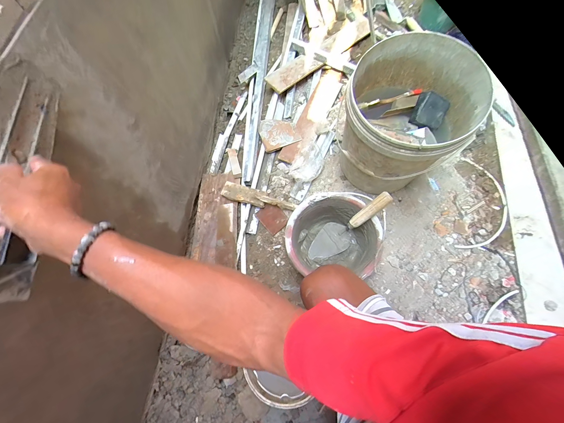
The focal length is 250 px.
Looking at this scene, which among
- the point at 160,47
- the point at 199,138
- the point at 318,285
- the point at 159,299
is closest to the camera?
the point at 159,299

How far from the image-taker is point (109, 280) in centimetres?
25.1

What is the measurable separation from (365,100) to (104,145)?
2.230 feet

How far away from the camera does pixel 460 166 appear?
879 millimetres

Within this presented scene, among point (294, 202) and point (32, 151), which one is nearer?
point (32, 151)

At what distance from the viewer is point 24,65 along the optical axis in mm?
315

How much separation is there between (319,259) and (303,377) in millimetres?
503

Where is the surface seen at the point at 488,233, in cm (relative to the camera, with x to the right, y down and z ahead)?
(66.2, 7.2, 80.4)

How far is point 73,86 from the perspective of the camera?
1.246 feet

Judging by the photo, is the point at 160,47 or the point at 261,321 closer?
the point at 261,321

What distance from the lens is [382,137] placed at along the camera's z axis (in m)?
0.534

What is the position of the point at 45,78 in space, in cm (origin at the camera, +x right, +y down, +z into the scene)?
(-32.1, -18.0, 33.9)

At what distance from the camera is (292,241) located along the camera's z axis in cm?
66.2

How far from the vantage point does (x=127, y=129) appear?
0.504 meters

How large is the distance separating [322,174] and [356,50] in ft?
1.942

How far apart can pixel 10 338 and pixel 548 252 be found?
1257mm

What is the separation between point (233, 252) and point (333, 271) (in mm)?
392

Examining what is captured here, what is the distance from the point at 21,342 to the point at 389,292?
2.572ft

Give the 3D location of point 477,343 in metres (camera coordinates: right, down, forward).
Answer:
(0.134, 0.090, 0.171)

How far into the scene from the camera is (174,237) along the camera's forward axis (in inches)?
29.13

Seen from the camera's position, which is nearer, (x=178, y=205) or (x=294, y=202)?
(x=178, y=205)

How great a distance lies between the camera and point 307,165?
0.848 meters

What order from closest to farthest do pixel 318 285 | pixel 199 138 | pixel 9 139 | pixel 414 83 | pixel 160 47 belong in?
1. pixel 9 139
2. pixel 318 285
3. pixel 160 47
4. pixel 414 83
5. pixel 199 138
